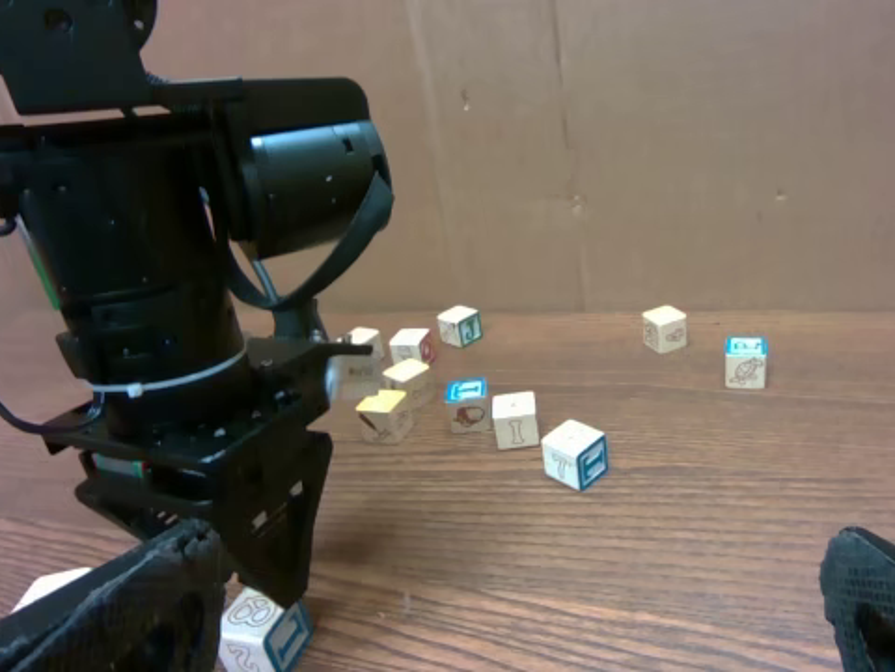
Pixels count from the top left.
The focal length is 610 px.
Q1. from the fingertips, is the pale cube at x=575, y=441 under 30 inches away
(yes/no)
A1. yes

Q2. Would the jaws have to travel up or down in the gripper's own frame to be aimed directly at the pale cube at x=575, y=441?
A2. down

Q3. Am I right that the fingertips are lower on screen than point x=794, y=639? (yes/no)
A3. no

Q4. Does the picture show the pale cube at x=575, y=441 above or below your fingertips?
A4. above

